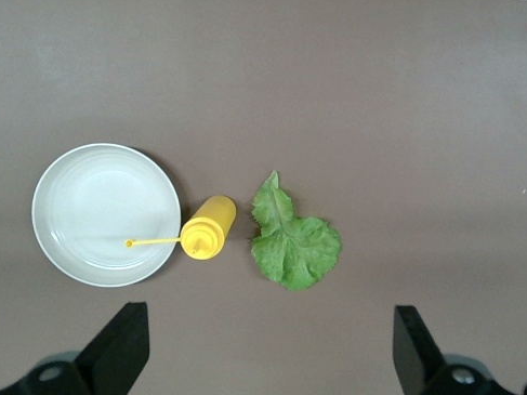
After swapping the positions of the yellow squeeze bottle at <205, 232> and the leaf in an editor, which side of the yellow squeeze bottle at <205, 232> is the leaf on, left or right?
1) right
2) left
2) left
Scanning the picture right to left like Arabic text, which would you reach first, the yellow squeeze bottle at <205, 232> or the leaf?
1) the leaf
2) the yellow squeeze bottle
1) the leaf
